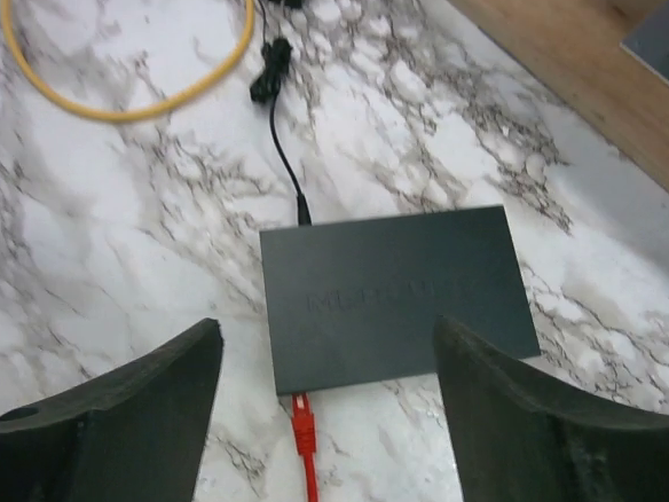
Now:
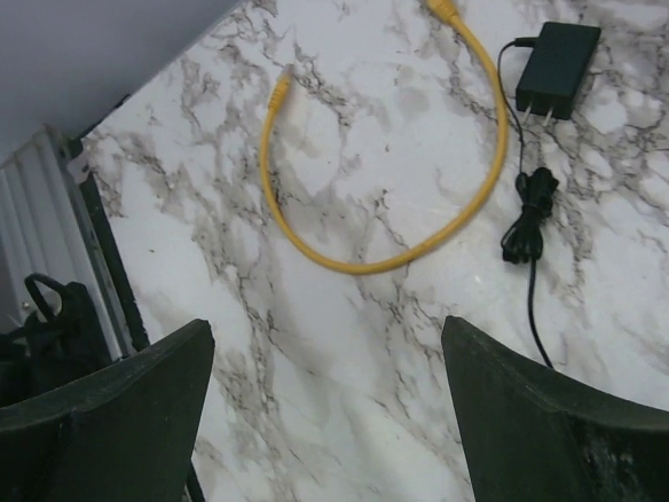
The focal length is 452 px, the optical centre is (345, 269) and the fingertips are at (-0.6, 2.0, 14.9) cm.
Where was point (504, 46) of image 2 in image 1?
out of view
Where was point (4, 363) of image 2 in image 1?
out of view
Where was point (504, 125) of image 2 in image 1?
[251, 9]
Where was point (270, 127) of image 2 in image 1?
out of view
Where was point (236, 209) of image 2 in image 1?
out of view
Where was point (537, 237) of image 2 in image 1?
[277, 81]
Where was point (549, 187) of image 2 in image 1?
[285, 47]
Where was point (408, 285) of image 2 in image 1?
[170, 131]
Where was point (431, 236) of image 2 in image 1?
[190, 87]
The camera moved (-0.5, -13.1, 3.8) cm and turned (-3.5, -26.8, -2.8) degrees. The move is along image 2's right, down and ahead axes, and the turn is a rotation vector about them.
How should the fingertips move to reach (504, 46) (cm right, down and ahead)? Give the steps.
In image 1: out of view, so can't triangulate
Depth ≈ 29.4 cm
Right of the camera ≈ 10.5 cm
Down from the camera ≈ -14.7 cm
From the fingertips = (right, down, depth) - fingertips = (10.5, -14.7, 29.4) - (-0.6, 2.0, 14.9) = (11.1, -16.7, 14.5) cm
Between the fingers? no
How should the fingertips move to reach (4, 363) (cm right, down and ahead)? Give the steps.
In image 1: out of view, so can't triangulate
Depth ≈ 26.7 cm
Right of the camera ≈ -20.5 cm
Down from the camera ≈ 5.7 cm
From the fingertips = (right, down, depth) - fingertips = (-20.5, 5.7, 26.7) - (-0.6, 2.0, 14.9) = (-19.9, 3.7, 11.8) cm
Between the fingers? no
